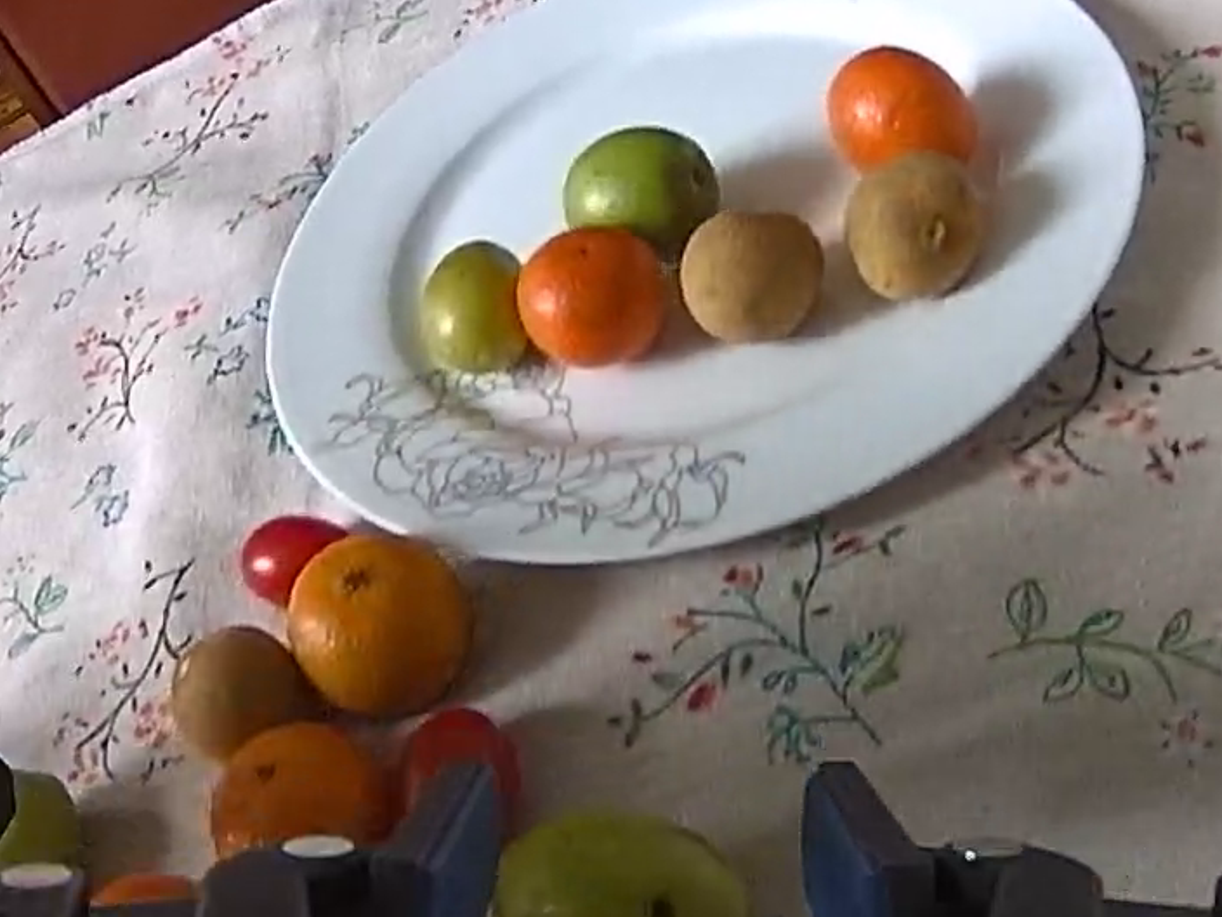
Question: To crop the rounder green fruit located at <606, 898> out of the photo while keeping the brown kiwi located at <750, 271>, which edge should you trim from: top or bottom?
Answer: Bottom.

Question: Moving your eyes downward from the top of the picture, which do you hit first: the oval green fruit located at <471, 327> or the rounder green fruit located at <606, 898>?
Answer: The oval green fruit.

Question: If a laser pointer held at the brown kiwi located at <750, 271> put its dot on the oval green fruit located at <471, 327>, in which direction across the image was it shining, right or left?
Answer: Left.

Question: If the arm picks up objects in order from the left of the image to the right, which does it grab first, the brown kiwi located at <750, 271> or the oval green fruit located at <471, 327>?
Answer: The oval green fruit.

